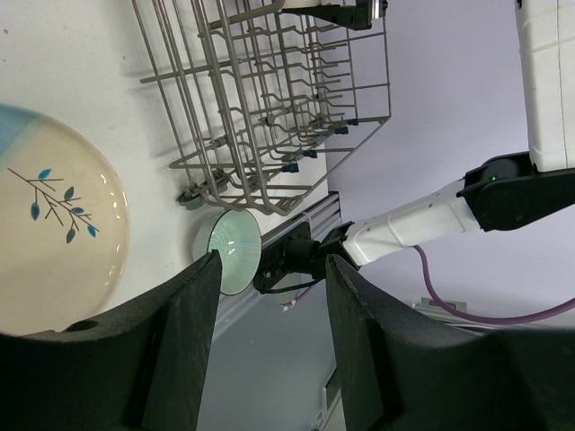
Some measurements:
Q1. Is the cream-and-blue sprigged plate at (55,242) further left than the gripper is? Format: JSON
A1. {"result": true}

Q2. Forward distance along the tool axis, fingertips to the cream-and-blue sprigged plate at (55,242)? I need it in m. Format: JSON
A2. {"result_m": 0.093}

